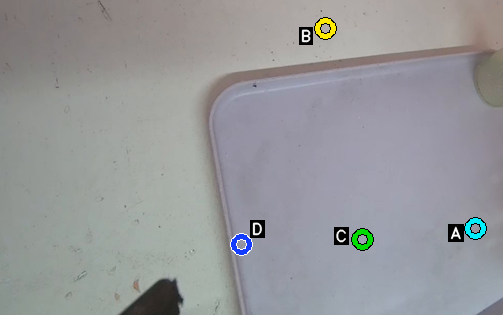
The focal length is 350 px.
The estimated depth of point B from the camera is 33.9cm.
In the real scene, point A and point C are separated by 14.1cm, point to point.
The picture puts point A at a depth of 34.7cm.
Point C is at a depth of 32.3cm.
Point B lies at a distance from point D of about 20.6cm.
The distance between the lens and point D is 30.4cm.
